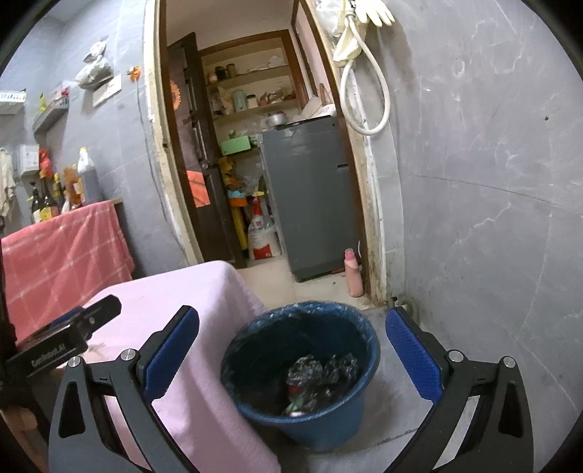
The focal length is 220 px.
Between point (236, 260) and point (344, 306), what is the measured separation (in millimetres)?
1340

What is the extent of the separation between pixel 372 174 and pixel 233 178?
1.230 meters

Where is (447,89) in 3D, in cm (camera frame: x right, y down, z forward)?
(37.3, -36.0, 33.1)

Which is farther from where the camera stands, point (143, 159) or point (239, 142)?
point (239, 142)

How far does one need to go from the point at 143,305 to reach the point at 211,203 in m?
1.266

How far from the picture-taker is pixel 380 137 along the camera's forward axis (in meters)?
0.689

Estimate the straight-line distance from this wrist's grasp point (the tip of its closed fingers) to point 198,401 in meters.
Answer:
0.201

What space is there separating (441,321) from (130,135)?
1319mm

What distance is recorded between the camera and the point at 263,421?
0.738 feet

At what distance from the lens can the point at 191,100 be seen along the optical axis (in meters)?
1.281

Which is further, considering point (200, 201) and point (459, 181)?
point (200, 201)

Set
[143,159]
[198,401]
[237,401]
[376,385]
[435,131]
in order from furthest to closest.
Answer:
[143,159] → [376,385] → [435,131] → [237,401] → [198,401]

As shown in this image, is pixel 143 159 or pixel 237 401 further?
pixel 143 159

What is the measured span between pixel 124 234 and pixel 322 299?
96.7 cm

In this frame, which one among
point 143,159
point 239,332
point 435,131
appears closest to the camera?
point 239,332

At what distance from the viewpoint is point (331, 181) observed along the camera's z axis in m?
1.119

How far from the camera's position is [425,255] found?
0.671m

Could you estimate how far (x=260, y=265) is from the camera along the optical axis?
1676 millimetres

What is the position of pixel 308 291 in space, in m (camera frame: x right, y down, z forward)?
(0.102, 0.265, 1.195)

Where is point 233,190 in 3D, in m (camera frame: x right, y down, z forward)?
(-0.420, -0.388, 1.604)

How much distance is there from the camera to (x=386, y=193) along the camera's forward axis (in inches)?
29.81

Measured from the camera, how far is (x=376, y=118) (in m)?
0.664

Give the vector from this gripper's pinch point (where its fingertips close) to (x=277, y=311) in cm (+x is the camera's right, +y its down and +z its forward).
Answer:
(-2.6, 11.0, 32.8)

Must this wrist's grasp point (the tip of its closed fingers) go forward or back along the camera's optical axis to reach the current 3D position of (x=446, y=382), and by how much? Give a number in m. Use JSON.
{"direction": "back", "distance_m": 0.078}

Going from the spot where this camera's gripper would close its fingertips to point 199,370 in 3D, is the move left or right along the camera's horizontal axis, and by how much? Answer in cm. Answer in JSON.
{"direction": "left", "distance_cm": 11.1}

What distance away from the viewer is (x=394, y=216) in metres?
0.783

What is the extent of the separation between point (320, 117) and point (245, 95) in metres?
1.147
